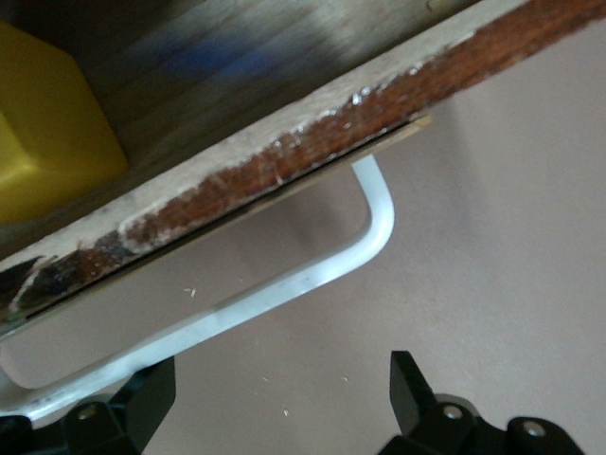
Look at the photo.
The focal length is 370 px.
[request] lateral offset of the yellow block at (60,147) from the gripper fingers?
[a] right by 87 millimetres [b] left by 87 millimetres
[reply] [b] left by 87 millimetres
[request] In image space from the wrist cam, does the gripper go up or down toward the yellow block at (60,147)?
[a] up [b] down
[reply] [a] up
